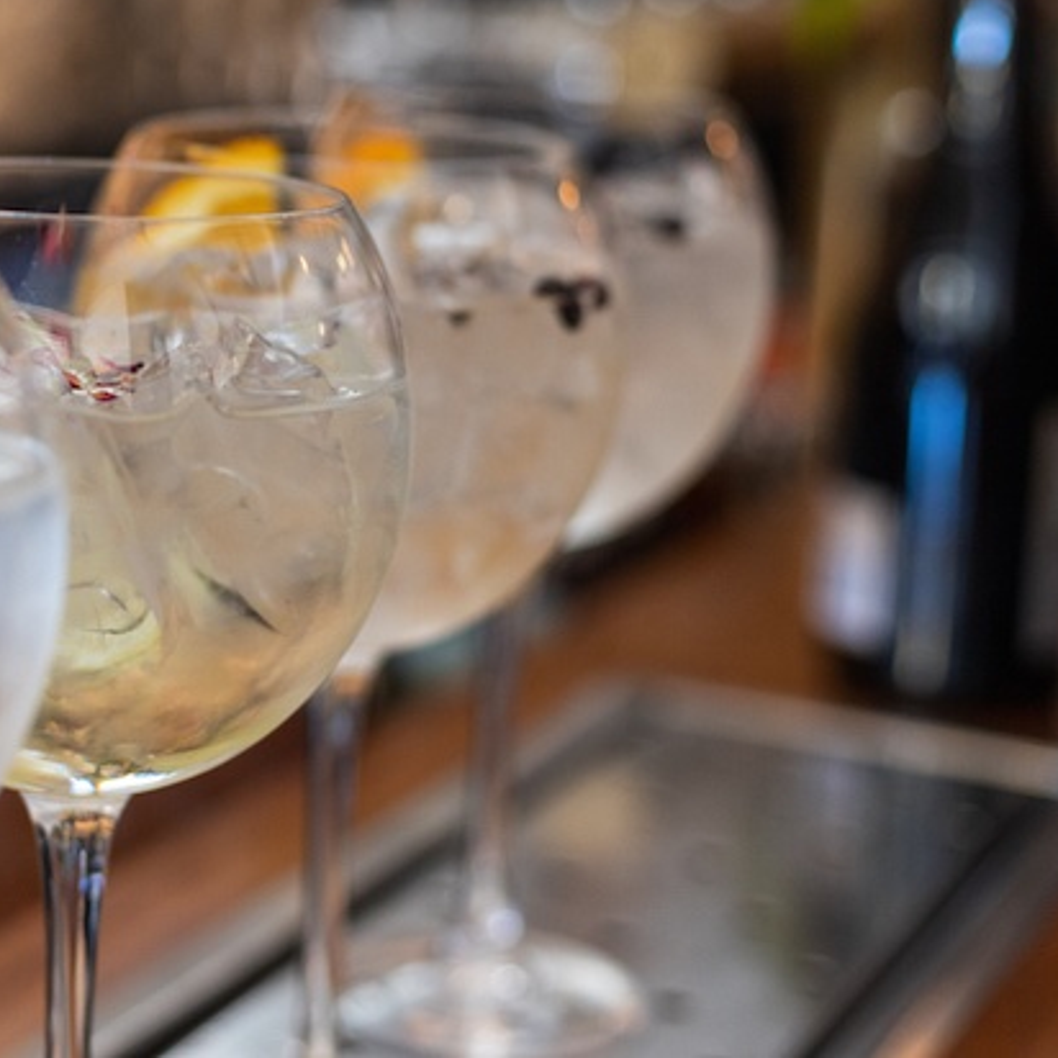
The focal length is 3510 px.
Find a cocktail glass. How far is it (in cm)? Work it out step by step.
Location: (643, 468)
Edges: (481, 1054), (674, 98)
Size in the image = sqrt((674 - 481)^2 + (1054 - 98)^2) = 975 px
Actual size: about 22.3 cm
Distance from the camera = focal length * actual size / size in the image = 3510 * 22.3 / 975 = 80.3 cm
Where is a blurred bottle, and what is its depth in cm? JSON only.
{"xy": [971, 350], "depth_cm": 109.6}
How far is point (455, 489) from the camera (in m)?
0.659
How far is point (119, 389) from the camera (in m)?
0.532
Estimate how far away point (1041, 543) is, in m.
1.063
